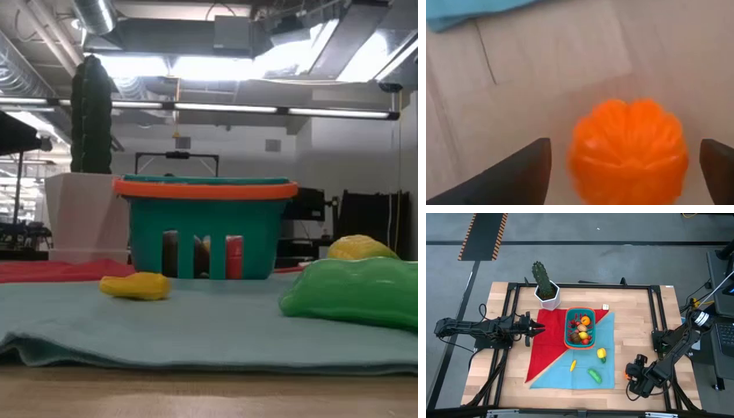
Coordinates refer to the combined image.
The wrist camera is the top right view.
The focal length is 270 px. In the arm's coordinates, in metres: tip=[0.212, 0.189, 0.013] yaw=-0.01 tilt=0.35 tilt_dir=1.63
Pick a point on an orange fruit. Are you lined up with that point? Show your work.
Orange fruit: pixel (628, 156)
Spot straight below the gripper: (633, 150)
Gap right in the image ≈ -0.002 m
Gap up in the image ≈ -0.001 m
Image right, in the arm's axes = (cos(yaw), sin(yaw)) = (cos(-0.01), sin(-0.01)) = (1.000, -0.010)
Image up, in the arm's axes = (-sin(yaw), cos(yaw)) = (0.010, 1.000)
Move = gap right × image right + gap up × image up = -0.002 × (1.000, -0.010) + (-0.001) × (0.010, 1.000) = (-0.002, -0.001) m
Target = tip + move = (0.212, 0.189) + (-0.002, -0.001) = (0.210, 0.188) m
Length of the move = √((-0.002)² + (-0.001)²) = 0.002 m
Lined up (within 0.02 m)? 0.002 < 0.02, so yes
